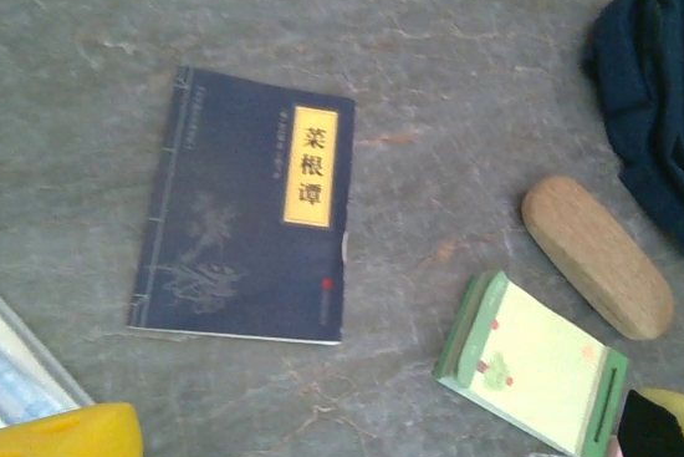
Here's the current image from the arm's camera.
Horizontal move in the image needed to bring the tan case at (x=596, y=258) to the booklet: left.
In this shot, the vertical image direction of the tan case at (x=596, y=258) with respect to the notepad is up.
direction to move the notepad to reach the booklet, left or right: left
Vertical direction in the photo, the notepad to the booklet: up.
